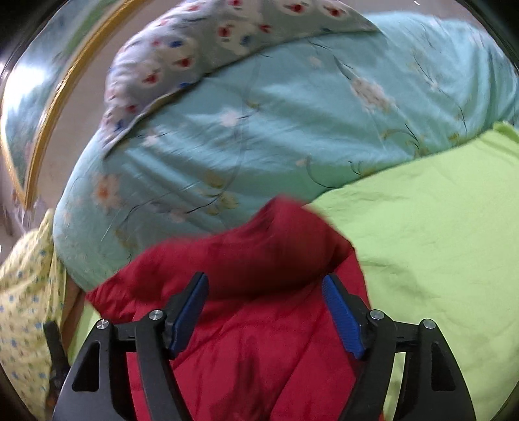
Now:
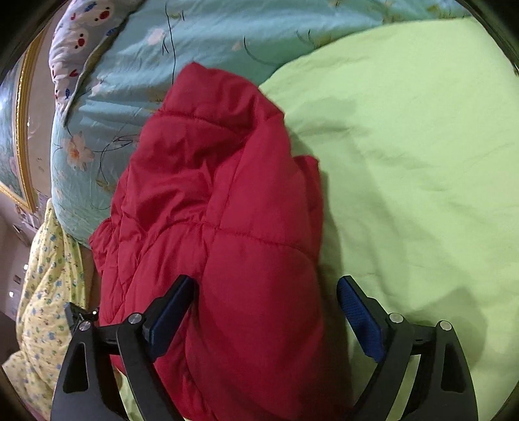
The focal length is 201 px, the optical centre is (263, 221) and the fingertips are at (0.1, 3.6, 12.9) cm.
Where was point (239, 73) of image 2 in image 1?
[295, 188]
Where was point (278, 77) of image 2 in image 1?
[327, 202]
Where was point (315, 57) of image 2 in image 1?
[361, 188]
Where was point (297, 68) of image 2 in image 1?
[345, 197]
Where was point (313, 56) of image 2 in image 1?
[359, 187]
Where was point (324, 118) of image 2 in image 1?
[366, 252]
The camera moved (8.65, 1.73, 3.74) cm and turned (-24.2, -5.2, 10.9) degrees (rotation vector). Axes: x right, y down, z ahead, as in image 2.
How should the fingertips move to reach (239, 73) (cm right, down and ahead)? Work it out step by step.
Match in image 1: (295, 188)
Lens distortion: too large to triangulate
Depth ≈ 22.0 cm
Right of the camera ≈ -3.2 cm
Down from the camera ≈ -20.3 cm
Offset = (right, down, depth) − fingertips = (-3.2, -20.3, 22.0) − (0.1, 3.6, 12.9) = (-3.3, -23.9, 9.1) cm
Between the fingers? no
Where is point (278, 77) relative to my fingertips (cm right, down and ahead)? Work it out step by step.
Match in image 1: (327, 202)
Lens distortion: large, but it has little effect on this depth
With the camera's turn undone = (327, 202) rotated by (24.2, 5.2, -10.9) degrees = (345, 87)
Shift in x = 345 − 278 = 67 px
Pixels from centre = 345 − 263 = 82 px
Depth = (focal length × move right − pixels from centre × move ahead) ÷ shift = (201 × 8.65 − 82 × 3.74) ÷ 67 = (1738.65 − 306.68) ÷ 67 = 1431.97 ÷ 67 = 21.4 cm
Right of the camera ≈ 2.0 cm
Down from the camera ≈ -18.9 cm
Offset = (right, down, depth) − fingertips = (2.0, -18.9, 21.4) − (0.1, 3.6, 12.9) = (1.9, -22.5, 8.5) cm
Between the fingers? no
